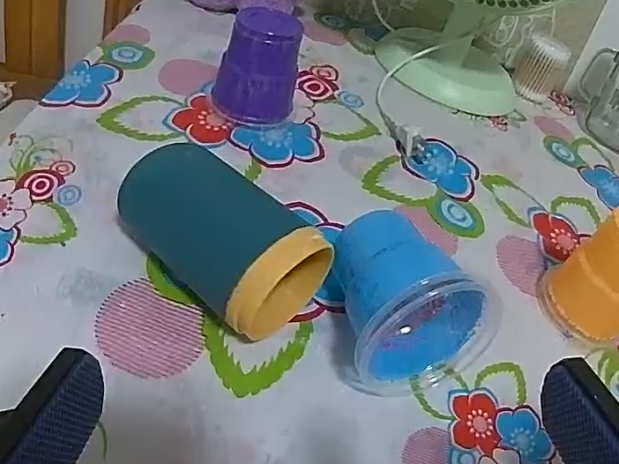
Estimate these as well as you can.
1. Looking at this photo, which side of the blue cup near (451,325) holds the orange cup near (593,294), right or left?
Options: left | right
right
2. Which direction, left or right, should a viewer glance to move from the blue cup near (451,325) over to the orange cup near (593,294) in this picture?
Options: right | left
right
